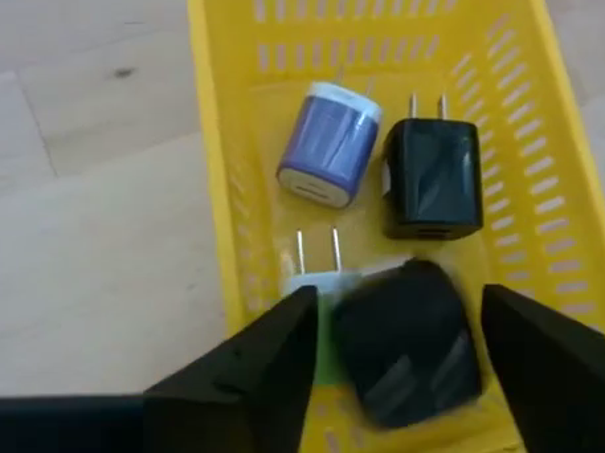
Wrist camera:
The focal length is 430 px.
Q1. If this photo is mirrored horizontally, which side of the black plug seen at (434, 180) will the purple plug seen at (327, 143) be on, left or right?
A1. right

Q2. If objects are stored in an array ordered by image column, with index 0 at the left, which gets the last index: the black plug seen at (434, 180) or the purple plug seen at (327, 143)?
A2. the black plug

